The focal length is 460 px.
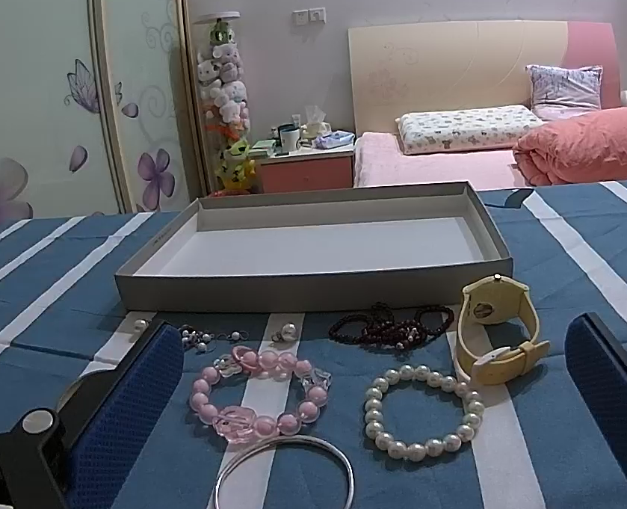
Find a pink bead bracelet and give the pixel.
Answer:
[260, 394]

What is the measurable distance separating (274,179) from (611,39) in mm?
1940

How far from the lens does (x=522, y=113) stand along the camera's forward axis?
6.337 ft

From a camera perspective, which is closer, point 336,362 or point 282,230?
point 336,362

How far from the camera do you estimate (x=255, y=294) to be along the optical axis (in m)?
0.352

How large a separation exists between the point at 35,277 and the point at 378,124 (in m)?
2.008

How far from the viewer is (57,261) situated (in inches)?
19.97

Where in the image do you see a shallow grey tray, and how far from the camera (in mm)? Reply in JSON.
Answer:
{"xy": [302, 286], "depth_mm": 343}

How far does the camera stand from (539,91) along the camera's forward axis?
6.469ft

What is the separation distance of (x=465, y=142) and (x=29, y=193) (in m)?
1.658

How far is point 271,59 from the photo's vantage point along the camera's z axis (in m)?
2.244

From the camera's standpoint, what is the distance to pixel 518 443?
20.7 cm

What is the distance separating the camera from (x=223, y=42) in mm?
2075

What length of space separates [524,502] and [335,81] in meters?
2.310

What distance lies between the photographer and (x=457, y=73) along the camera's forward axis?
2088 millimetres

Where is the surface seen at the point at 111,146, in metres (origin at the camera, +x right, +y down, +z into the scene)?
(-0.790, -0.388, 1.629)

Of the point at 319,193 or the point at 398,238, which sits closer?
the point at 398,238

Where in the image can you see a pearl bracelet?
[423,413]

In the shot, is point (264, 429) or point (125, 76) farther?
point (125, 76)

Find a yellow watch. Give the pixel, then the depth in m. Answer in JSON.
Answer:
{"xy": [498, 332], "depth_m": 0.295}

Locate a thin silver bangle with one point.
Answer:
(285, 492)

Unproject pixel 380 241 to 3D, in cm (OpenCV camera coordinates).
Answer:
(6.6, -1.2, 45.7)
